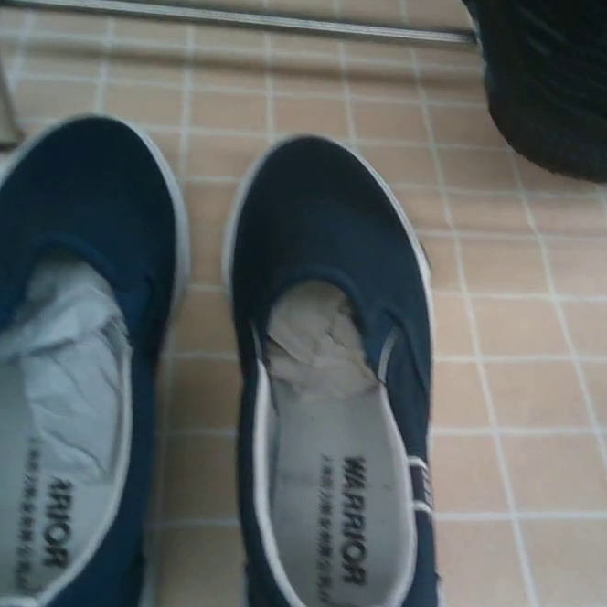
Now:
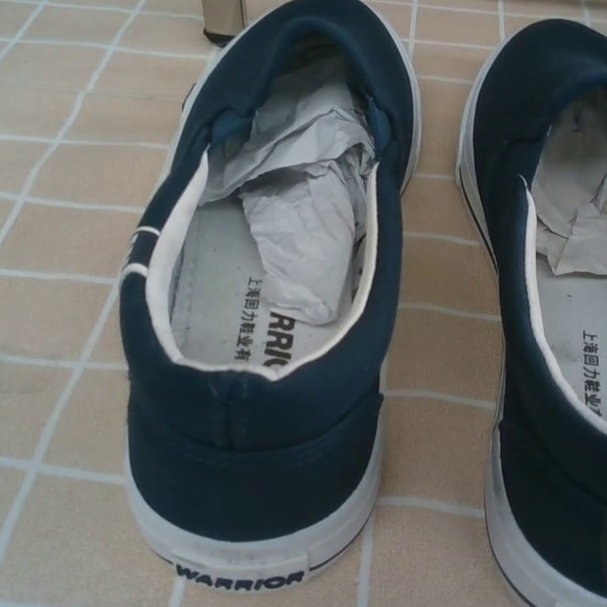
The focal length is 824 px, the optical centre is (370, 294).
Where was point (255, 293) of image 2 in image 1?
[36, 455]
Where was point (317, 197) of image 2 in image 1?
[85, 361]
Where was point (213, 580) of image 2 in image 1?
out of view
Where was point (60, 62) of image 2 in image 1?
out of view
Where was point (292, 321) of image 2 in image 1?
[69, 483]
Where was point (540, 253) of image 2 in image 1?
[289, 380]
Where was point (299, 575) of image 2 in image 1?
out of view
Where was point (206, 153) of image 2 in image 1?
out of view
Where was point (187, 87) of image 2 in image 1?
out of view
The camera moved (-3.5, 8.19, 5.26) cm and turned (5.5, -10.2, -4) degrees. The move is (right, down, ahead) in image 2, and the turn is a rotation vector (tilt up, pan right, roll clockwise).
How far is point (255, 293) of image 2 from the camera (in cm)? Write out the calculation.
In image 1: (36, 455)
Lens distortion: small
Without the rotation = (36, 455) rotated by (-5.5, 10.2, 4) degrees = (179, 510)
Parallax in y = 510 - 293 = 217 px
Pixels from centre = 510 - 294 = 216 px
Depth = (focal length * move down - pixels from centre * move ahead) / parallax = (824 * 8.19 - 216 * 5.26) / 217 = (6748.56 - 1136.16) / 217 = 5612.4 / 217 = 25.9 cm
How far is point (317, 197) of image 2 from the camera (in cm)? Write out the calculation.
In image 1: (85, 361)
Lens distortion: small
Without the rotation = (85, 361) rotated by (-5.5, 10.2, 4) degrees = (233, 422)
Parallax in y = 422 - 197 = 225 px
Pixels from centre = 422 - 294 = 128 px
Depth = (focal length * move down - pixels from centre * move ahead) / parallax = (824 * 8.19 - 128 * 5.26) / 225 = (6748.56 - 673.28) / 225 = 6075.28 / 225 = 27.0 cm
